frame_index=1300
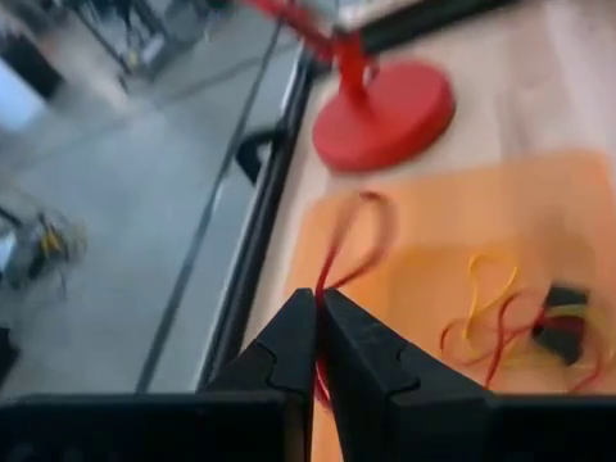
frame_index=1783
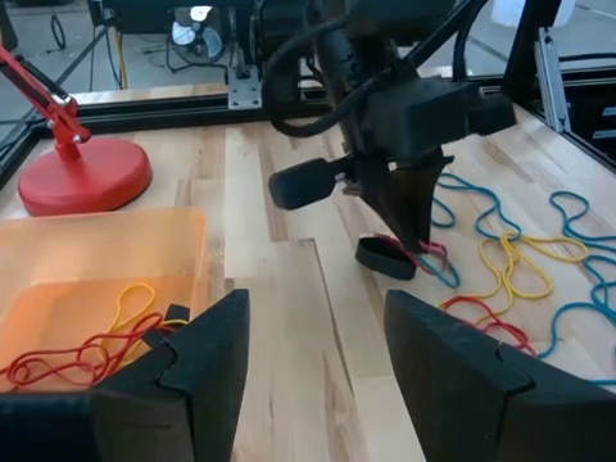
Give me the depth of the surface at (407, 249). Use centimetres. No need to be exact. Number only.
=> 33
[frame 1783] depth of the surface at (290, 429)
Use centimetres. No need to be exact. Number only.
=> 26
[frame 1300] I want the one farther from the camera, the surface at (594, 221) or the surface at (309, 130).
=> surface at (309, 130)
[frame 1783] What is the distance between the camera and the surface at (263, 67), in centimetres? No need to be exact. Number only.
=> 55
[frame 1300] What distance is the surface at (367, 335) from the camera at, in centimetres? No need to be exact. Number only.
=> 8
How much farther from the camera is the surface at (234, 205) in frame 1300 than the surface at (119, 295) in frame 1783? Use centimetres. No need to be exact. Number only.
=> 172
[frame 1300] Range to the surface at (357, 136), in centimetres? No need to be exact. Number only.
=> 41
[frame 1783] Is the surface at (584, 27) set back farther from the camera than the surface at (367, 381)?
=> Yes.
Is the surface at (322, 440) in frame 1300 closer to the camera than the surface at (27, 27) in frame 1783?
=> Yes.
